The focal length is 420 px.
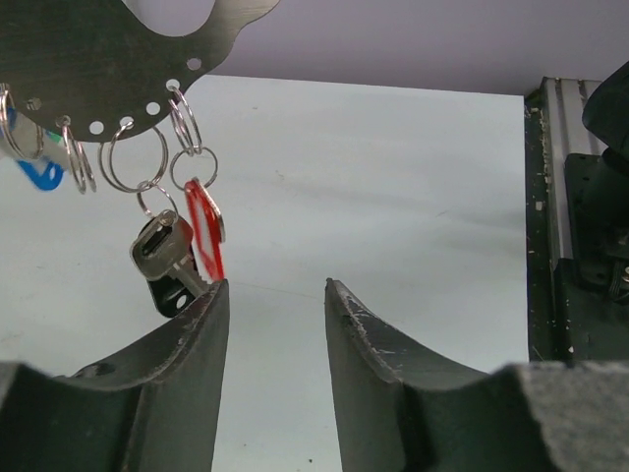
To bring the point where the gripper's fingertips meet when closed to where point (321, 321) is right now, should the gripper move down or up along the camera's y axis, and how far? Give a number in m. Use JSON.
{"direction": "down", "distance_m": 0.054}

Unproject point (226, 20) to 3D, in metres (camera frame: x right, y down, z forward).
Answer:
(-0.029, -0.072, 0.138)

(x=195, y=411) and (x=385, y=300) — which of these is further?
(x=385, y=300)

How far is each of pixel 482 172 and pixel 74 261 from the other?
0.467 m

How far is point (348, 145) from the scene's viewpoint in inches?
22.14

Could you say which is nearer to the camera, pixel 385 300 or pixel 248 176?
pixel 385 300

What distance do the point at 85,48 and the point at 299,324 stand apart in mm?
279

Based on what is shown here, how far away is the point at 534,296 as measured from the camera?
0.385m

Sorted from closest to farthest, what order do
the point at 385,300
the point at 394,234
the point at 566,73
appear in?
the point at 385,300 → the point at 394,234 → the point at 566,73

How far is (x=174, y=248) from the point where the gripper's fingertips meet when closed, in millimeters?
43

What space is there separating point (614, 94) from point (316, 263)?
28.0 cm

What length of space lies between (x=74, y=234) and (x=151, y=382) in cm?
47.4

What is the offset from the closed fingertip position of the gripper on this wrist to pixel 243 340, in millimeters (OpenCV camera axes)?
(-48, 69, 205)

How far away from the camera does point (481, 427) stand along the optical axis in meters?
0.043

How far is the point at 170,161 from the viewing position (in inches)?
21.60

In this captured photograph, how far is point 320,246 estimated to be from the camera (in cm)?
43.1

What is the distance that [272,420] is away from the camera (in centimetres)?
30.5

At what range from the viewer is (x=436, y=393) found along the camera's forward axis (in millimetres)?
45

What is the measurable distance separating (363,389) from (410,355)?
1.2 cm

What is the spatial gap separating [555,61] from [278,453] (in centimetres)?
65.2

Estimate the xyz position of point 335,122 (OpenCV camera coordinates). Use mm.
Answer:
(29, -162, 606)

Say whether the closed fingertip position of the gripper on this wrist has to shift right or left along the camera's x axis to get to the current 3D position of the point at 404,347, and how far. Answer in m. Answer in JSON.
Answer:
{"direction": "right", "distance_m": 0.032}

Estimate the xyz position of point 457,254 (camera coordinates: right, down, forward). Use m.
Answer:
(0.136, 0.017, 0.416)

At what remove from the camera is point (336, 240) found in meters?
0.436

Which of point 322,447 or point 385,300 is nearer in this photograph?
point 322,447

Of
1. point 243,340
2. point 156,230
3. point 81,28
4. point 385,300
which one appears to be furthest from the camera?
point 385,300

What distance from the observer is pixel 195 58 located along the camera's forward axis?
13.6 centimetres
